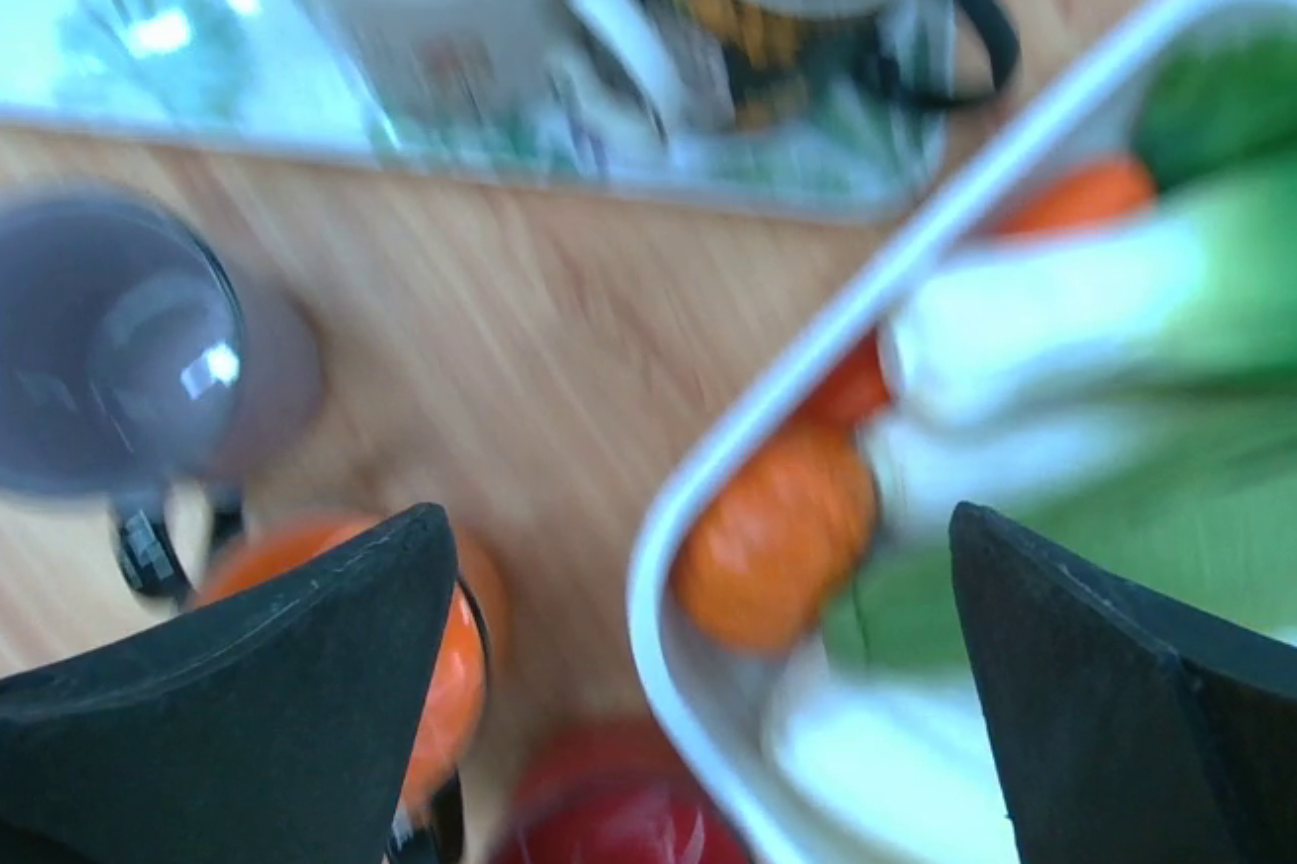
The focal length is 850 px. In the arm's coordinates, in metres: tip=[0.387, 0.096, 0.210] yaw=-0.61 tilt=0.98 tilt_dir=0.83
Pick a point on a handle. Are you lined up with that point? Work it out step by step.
Handle: pixel (916, 99)
Going straight down, the gripper lands at: (609, 516)
Error right in the picture ≈ 0.123 m
Error up in the picture ≈ 0.169 m
Picture right, in the arm's axes = (cos(yaw), sin(yaw)) = (cos(-0.61), sin(-0.61)) = (0.820, -0.573)
Picture up, in the arm's axes = (-sin(yaw), cos(yaw)) = (0.573, 0.820)
Move = error right × picture right + error up × picture up = 0.123 × (0.820, -0.573) + 0.169 × (0.573, 0.820) = (0.198, 0.068) m
Target = tip + move = (0.387, 0.096) + (0.198, 0.068) = (0.585, 0.164) m
Distance to move = √(0.198² + 0.068²) = 0.209 m
Lined up (within 0.02 m)? 0.209 ≥ 0.02, so no
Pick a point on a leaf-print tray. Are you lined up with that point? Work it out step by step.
Leaf-print tray: pixel (141, 46)
Going straight down, the gripper lands at: (609, 516)
Error right in the picture ≈ -0.176 m
Error up in the picture ≈ 0.177 m
Picture right, in the arm's axes = (cos(yaw), sin(yaw)) = (cos(-0.61), sin(-0.61)) = (0.820, -0.573)
Picture up, in the arm's axes = (-sin(yaw), cos(yaw)) = (0.573, 0.820)
Move = error right × picture right + error up × picture up = -0.176 × (0.820, -0.573) + 0.177 × (0.573, 0.820) = (-0.043, 0.246) m
Target = tip + move = (0.387, 0.096) + (-0.043, 0.246) = (0.344, 0.342) m
Distance to move = √((-0.043)² + 0.246²) = 0.250 m
Lined up (within 0.02 m)? 0.250 ≥ 0.02, so no
